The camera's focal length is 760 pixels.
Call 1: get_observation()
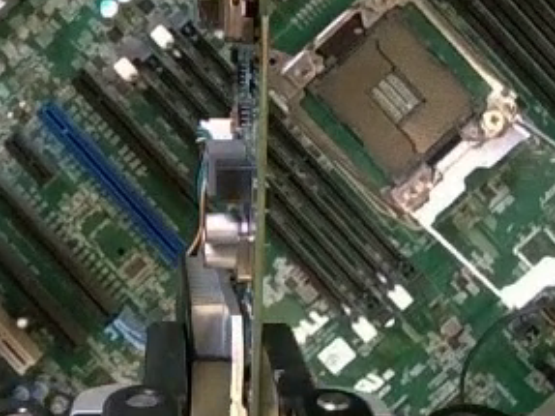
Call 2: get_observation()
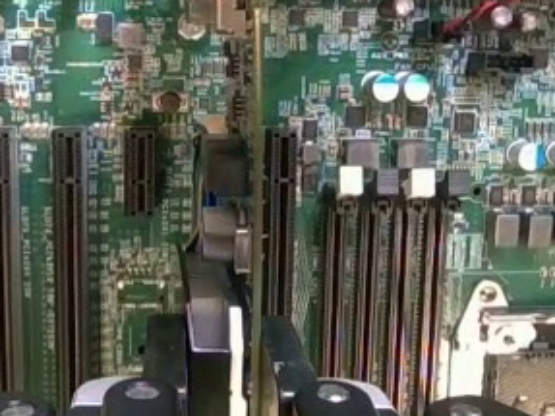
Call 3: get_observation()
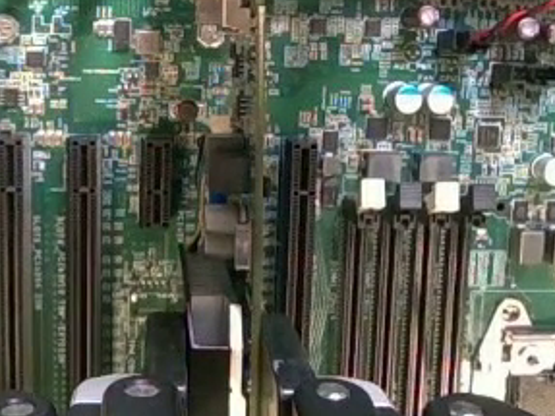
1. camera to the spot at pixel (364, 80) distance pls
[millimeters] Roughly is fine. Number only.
224
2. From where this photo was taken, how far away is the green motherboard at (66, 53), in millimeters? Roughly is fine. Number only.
207
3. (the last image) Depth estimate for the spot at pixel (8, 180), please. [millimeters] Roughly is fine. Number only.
206
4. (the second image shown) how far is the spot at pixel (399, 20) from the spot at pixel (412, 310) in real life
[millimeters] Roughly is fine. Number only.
88
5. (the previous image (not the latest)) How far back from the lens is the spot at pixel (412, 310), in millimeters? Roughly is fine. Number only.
246
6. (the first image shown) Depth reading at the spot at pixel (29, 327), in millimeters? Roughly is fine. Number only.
331
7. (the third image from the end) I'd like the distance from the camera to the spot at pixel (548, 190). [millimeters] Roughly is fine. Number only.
348
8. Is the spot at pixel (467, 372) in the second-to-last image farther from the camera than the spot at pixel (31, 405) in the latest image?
Yes
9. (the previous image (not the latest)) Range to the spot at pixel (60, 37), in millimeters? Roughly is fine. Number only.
211
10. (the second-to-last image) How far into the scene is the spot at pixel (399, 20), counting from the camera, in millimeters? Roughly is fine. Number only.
228
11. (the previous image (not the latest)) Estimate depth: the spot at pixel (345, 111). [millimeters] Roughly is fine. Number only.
230
